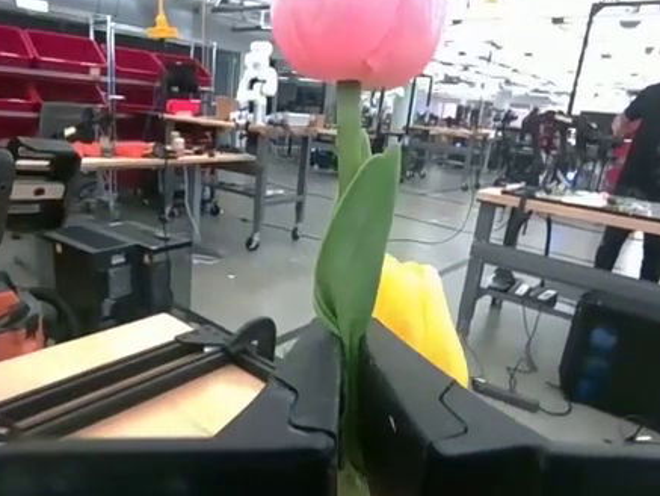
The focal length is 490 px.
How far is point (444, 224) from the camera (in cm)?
481.1
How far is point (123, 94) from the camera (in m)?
3.99
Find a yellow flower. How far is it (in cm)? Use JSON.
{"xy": [410, 312], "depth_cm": 12.9}
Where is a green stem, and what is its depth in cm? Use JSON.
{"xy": [349, 88], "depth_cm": 9.5}
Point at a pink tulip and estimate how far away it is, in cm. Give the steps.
Pixel: (355, 24)
Opposite edges: (274, 32), (440, 32)
Span in pixels = 440 - 274 = 166 px
Real span ≈ 3.2 cm
Distance = focal length × real span / span in pixels = 490 × 3.2 / 166 = 9.4 cm
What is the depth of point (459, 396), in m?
0.07
